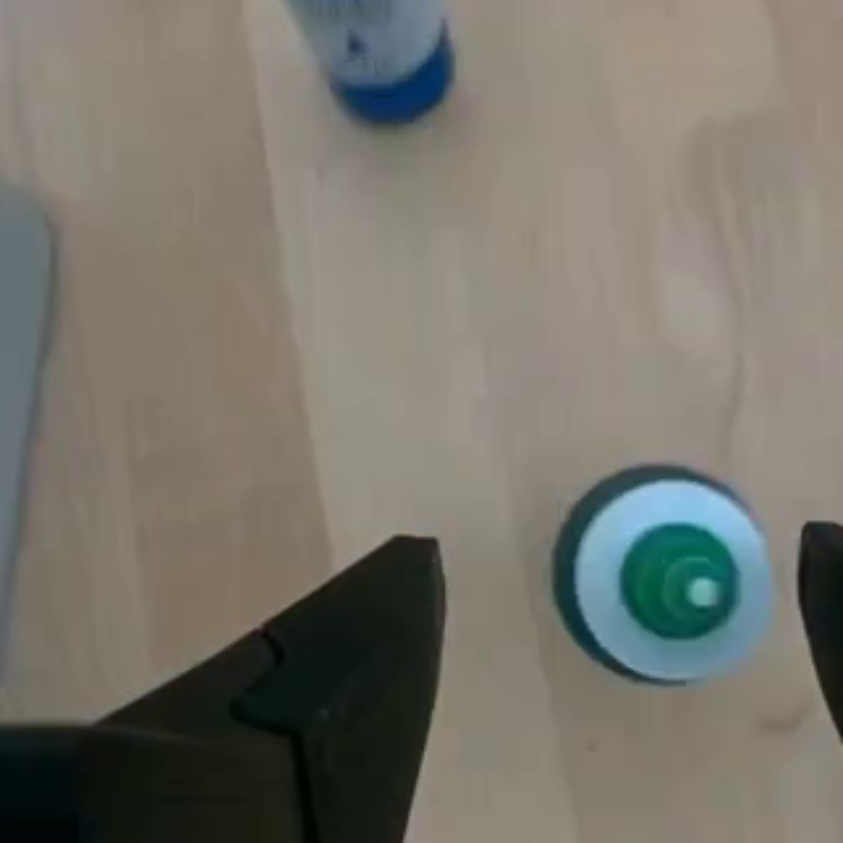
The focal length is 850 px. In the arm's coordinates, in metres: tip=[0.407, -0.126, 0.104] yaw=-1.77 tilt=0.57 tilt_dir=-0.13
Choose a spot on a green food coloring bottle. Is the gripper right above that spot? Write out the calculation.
Green food coloring bottle: pixel (668, 579)
Where the gripper would land: (626, 553)
Gap right in the picture ≈ 0.005 m
Gap up in the picture ≈ -0.003 m
Picture right, in the arm's axes = (cos(yaw), sin(yaw)) = (cos(-1.77), sin(-1.77)) = (-0.198, -0.980)
Picture up, in the arm's axes = (-sin(yaw), cos(yaw)) = (0.980, -0.198)
Move = gap right × picture right + gap up × picture up = 0.005 × (-0.198, -0.980) + (-0.003) × (0.980, -0.198) = (-0.004, -0.004) m
Goal = tip + move = (0.407, -0.126) + (-0.004, -0.004) = (0.403, -0.130) m
Length of the move = √((-0.004)² + (-0.004)²) = 0.006 m
Lined up (within 0.02 m)? 0.006 < 0.02, so yes
